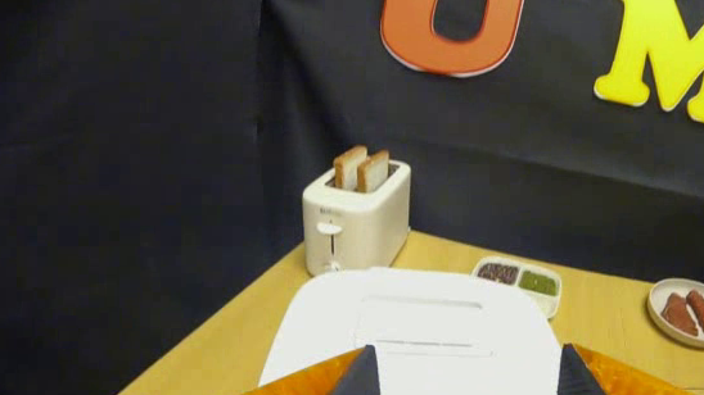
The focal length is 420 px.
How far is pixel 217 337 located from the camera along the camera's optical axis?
0.49 meters

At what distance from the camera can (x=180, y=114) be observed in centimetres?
74.7

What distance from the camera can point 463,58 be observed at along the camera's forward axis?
722 mm

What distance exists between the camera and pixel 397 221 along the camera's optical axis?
2.129 feet

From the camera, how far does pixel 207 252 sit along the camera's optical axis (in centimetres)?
88.8

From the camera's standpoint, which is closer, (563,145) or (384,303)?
(384,303)

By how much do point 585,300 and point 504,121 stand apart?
1.337 ft

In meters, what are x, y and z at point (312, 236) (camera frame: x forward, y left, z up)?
(0.600, 0.059, -0.064)

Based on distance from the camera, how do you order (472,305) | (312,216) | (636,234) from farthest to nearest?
(636,234)
(312,216)
(472,305)

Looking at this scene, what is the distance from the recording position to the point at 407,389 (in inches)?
9.50

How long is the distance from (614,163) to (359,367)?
732 mm

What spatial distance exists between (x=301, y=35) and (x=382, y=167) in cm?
40.7

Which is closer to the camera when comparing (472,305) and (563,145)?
(472,305)

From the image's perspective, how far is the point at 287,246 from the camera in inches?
41.63

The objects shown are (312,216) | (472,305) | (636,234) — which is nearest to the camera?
(472,305)

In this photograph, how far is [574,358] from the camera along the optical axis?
0.12 m

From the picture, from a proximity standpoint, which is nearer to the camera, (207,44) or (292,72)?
(207,44)

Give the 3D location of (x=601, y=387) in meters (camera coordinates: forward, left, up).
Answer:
(0.097, -0.071, -0.070)

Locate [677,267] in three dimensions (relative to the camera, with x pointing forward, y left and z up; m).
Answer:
(0.650, -0.665, -0.183)

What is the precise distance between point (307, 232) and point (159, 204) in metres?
0.37

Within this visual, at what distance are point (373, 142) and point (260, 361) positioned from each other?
54.1 cm

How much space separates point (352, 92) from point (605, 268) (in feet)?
2.22

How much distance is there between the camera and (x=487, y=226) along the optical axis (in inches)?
31.16
